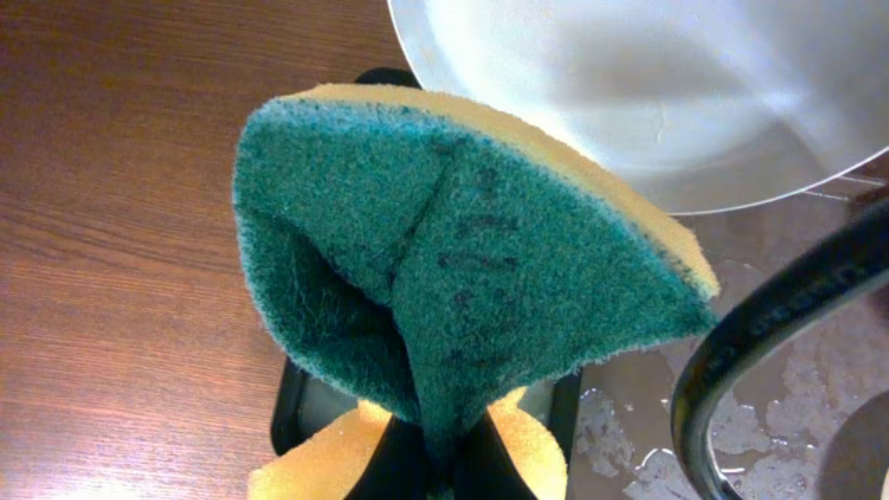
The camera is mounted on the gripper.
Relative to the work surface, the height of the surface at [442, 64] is 14.8cm.
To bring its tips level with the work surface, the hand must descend 23.0cm.
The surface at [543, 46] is 15.5cm above the work surface.
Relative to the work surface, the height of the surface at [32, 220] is 0.0cm.
